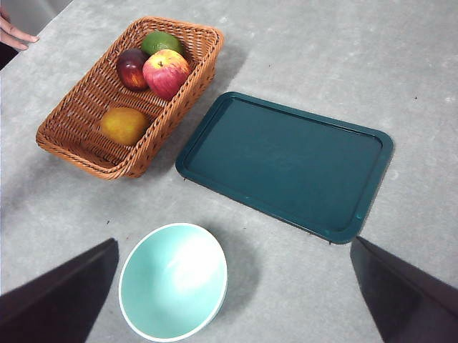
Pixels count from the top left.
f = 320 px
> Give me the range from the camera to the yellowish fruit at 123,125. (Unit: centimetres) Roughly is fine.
I'd estimate 48 cm.
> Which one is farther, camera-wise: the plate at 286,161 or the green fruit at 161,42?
The green fruit is the farther one.
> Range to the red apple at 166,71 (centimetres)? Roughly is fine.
Around 48 cm.
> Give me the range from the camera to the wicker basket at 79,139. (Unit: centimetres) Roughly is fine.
The depth is 54 cm.
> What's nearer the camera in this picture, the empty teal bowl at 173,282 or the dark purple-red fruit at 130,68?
Should be the empty teal bowl.
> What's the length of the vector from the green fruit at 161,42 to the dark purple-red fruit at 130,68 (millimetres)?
They're about 67 mm apart.
